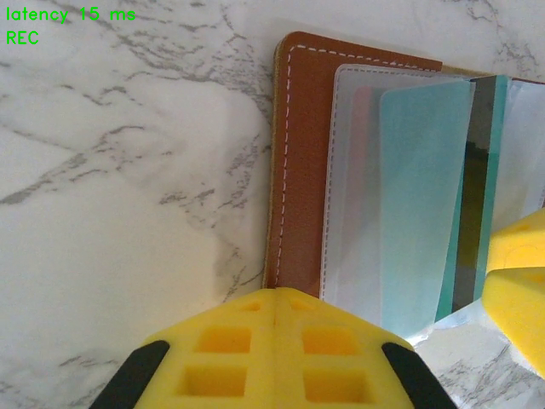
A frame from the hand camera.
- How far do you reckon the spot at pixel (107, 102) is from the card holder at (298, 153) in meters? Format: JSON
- {"value_m": 0.044}
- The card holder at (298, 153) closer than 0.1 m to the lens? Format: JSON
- {"value": true}
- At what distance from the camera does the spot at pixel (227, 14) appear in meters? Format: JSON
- {"value_m": 0.071}
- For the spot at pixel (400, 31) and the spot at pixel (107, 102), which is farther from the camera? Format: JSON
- {"value": "spot at pixel (400, 31)"}
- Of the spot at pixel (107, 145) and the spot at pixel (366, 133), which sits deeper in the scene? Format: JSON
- {"value": "spot at pixel (366, 133)"}
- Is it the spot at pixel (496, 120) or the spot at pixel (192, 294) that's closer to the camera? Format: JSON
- {"value": "spot at pixel (192, 294)"}
